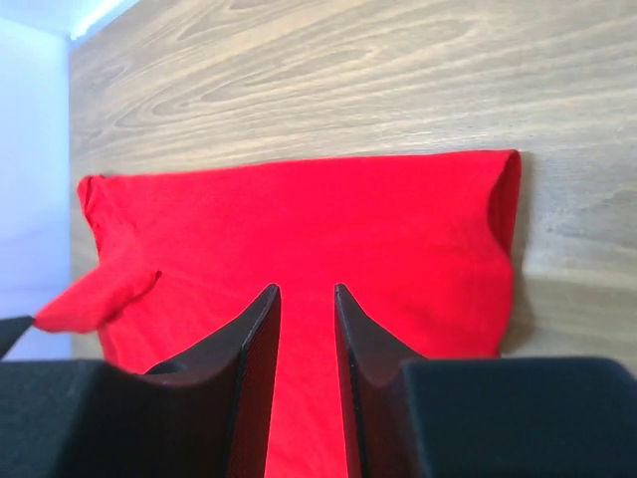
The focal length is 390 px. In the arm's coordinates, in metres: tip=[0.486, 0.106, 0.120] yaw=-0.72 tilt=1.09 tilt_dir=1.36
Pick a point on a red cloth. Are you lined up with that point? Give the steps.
Red cloth: pixel (412, 231)
Where the gripper would land if it went straight down: (433, 276)
Error right in the picture ≈ -0.012 m
Error up in the picture ≈ 0.026 m
Picture right, in the arm's axes = (cos(yaw), sin(yaw)) = (cos(-0.72), sin(-0.72)) = (0.752, -0.659)
Picture up, in the arm's axes = (-sin(yaw), cos(yaw)) = (0.659, 0.752)
Move = error right · picture right + error up · picture up = -0.012 · (0.752, -0.659) + 0.026 · (0.659, 0.752) = (0.008, 0.027) m
New position = tip + move = (0.486, 0.106) + (0.008, 0.027) = (0.494, 0.133) m
Length of the move = √(0.008² + 0.027²) = 0.028 m
Lined up (within 0.02 m)? 0.028 ≥ 0.02, so no
